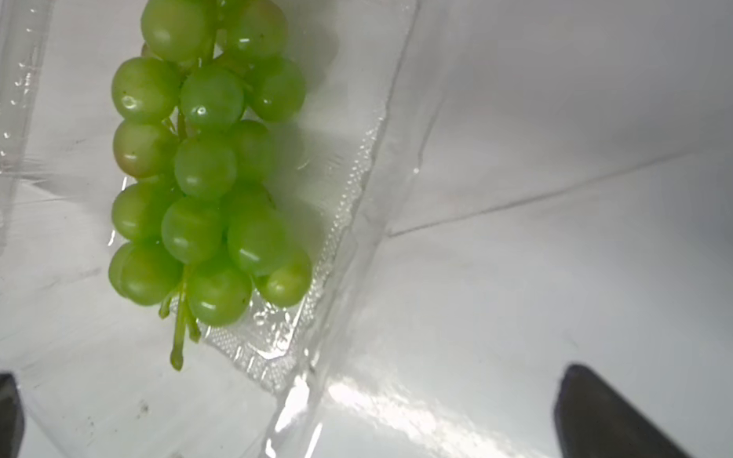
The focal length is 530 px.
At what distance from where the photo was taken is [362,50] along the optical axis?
0.16 metres

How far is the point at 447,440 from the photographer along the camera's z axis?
0.17 m

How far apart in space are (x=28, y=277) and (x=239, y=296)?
145mm

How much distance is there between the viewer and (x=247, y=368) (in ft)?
0.65

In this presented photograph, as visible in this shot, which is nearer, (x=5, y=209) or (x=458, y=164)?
(x=458, y=164)

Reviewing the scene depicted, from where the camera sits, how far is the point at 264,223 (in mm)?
151

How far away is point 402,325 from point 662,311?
6.6 centimetres

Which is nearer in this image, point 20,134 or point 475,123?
point 475,123

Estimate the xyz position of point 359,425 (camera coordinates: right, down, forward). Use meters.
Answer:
(-0.004, 0.056, 0.184)

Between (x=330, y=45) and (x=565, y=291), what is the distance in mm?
92

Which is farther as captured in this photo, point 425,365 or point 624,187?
point 425,365

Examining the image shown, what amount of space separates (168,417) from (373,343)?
96 mm

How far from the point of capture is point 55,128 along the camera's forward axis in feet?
0.70

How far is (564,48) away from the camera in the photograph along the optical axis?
0.460 ft

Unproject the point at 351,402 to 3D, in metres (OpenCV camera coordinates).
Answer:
(-0.007, 0.050, 0.183)

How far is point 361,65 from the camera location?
160 mm

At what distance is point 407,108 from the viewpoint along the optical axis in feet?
0.52

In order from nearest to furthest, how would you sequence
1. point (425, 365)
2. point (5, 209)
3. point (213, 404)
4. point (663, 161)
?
1. point (663, 161)
2. point (425, 365)
3. point (213, 404)
4. point (5, 209)

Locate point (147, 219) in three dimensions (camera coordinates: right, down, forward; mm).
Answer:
(-66, -2, 153)

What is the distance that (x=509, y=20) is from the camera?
0.470 feet

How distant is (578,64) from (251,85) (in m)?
0.09

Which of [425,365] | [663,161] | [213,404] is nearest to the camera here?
[663,161]

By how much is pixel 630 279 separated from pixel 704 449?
0.125 ft
